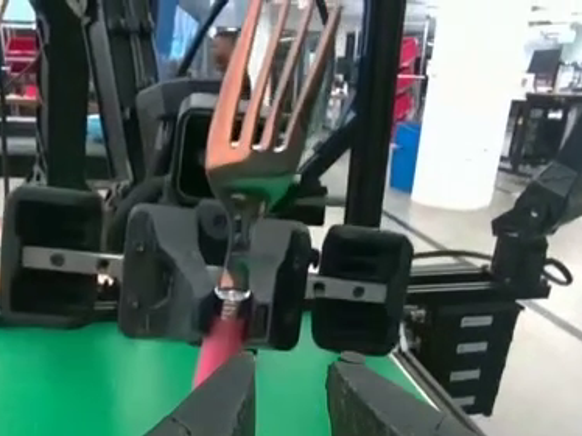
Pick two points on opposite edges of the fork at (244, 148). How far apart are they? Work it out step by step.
Actual size ≈ 3.3 cm
Edge pixels: (209, 138), (297, 164)
Apparent size = √((297 − 209)² + (164 − 138)²) = 92 px
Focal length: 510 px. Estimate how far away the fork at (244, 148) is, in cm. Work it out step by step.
Distance from the camera = focal length × actual size / apparent size = 510 × 3.3 / 92 = 18.3 cm
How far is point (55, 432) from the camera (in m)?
0.433
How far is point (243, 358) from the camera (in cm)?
10.1
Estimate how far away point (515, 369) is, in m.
2.203
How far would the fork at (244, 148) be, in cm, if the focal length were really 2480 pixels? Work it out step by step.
Distance from the camera = focal length × actual size / apparent size = 2480 × 3.3 / 92 = 89.0 cm
